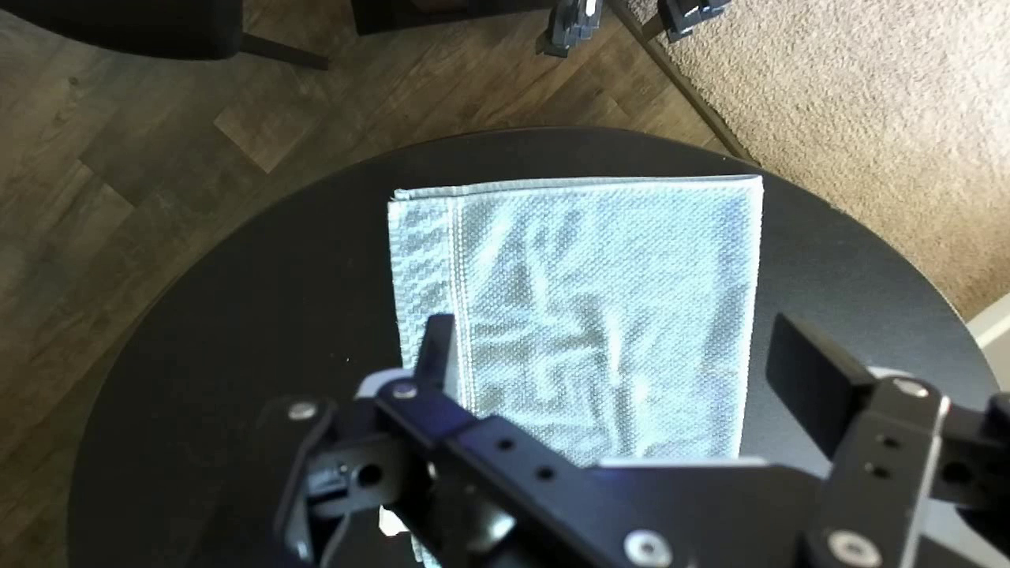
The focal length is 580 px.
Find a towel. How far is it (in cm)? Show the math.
Location: (590, 270)
Endpoints: (397, 324), (752, 319)
Apparent size = sqrt((752 - 397)^2 + (324 - 319)^2) = 355 px
Physical size: about 33.6 cm
Depth = focal length * physical size / apparent size = 580 * 33.6 / 355 = 54.9 cm
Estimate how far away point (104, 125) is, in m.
1.314
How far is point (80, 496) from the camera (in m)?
0.607
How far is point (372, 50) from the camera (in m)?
1.264
